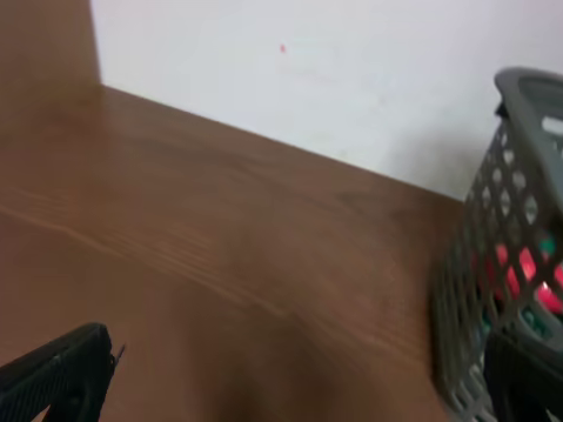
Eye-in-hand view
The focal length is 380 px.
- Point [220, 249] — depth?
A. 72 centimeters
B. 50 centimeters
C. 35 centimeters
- B. 50 centimeters
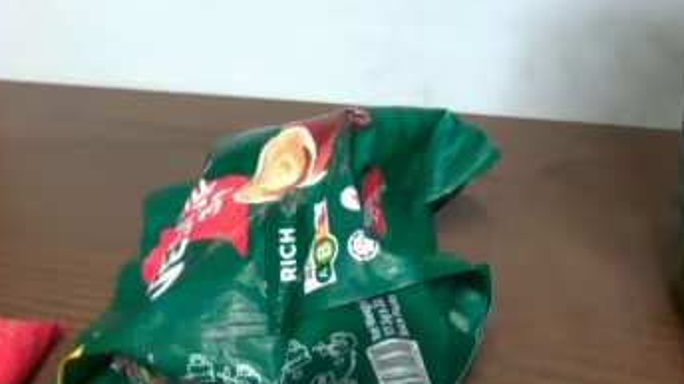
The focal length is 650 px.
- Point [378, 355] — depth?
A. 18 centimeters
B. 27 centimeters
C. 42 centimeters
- B. 27 centimeters
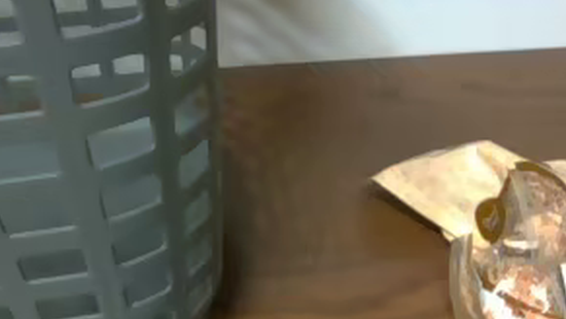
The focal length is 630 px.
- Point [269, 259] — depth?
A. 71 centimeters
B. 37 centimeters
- B. 37 centimeters
